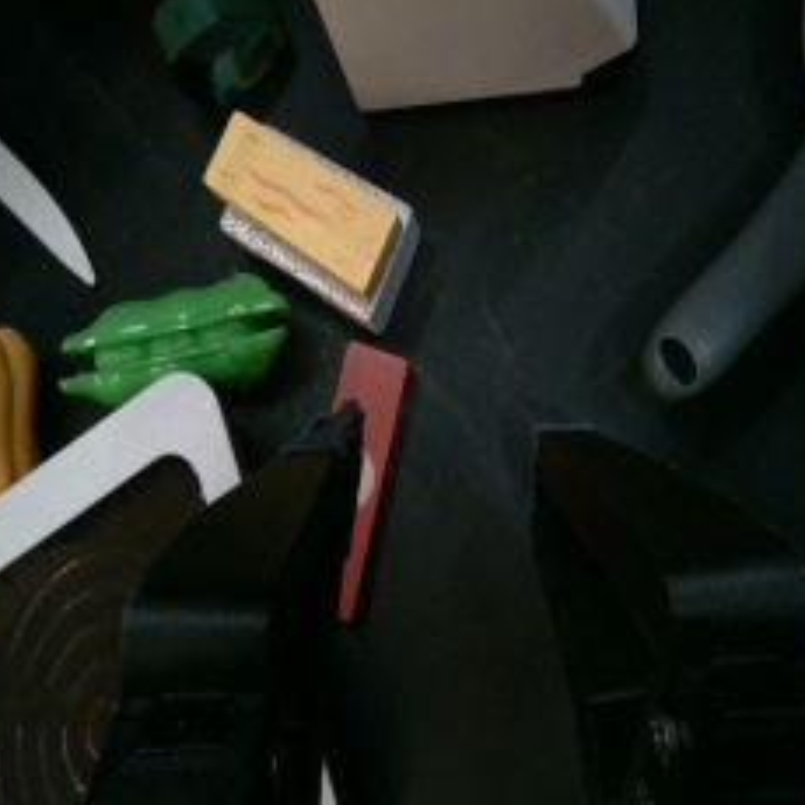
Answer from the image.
From one end to the other, the single egg sushi is roughly 8.2 cm.
The camera is separated from the single egg sushi by 20.0 cm.
The camera sees the dark table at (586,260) at a depth of 20.5 cm.
